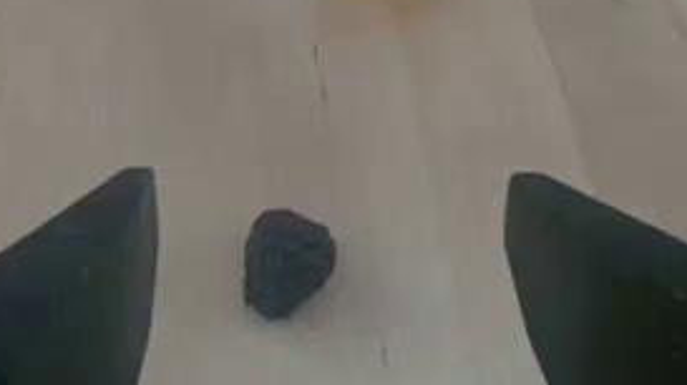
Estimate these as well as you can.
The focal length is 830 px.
- Determine whether the dark berry located at <290, 250> is narrower than 0.9 centimeters.
- nope
